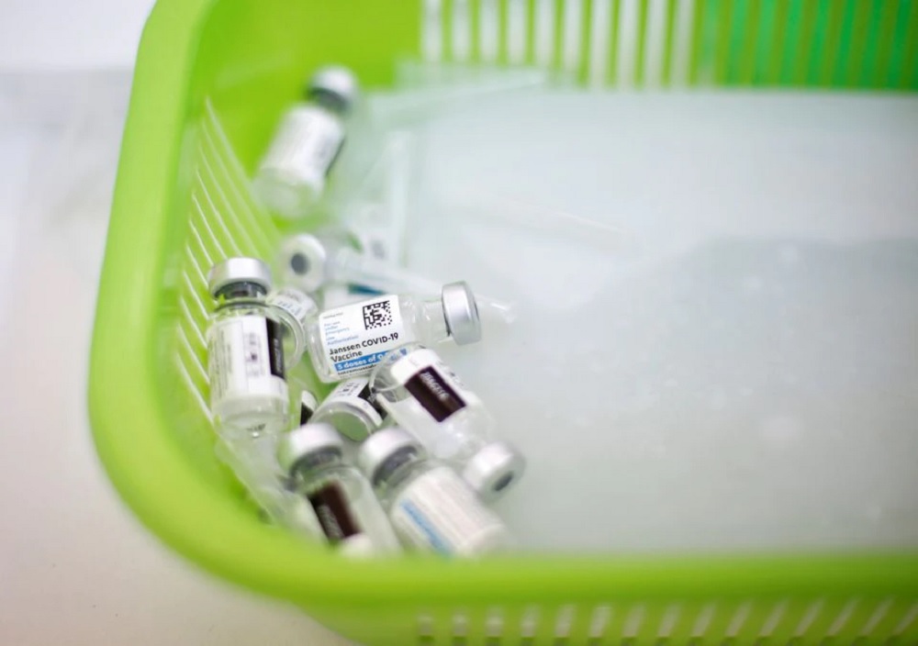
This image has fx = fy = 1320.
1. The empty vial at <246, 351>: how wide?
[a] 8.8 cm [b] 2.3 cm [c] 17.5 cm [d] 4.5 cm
[b]
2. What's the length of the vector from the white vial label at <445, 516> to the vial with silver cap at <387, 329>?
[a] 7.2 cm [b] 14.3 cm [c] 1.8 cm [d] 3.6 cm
[a]
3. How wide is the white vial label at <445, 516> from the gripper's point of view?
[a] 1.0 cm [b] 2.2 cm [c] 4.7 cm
[b]
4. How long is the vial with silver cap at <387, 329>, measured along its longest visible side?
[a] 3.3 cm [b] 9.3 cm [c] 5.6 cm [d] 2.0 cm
[c]
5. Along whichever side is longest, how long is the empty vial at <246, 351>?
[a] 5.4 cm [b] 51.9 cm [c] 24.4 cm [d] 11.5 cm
[a]
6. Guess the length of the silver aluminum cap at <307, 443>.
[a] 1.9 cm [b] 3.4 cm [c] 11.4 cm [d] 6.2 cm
[a]
